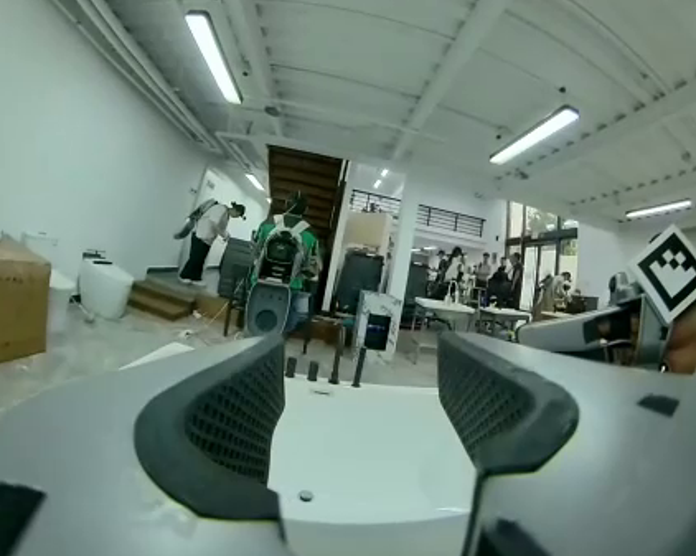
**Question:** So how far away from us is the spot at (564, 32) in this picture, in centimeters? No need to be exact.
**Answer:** 80 centimeters

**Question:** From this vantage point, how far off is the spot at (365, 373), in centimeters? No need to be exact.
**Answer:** 272 centimeters

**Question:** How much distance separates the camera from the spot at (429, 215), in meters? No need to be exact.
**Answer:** 4.86 meters

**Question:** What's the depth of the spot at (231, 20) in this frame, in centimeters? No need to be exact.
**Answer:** 131 centimeters

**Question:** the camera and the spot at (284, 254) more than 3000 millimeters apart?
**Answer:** no

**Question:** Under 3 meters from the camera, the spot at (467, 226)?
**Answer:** no

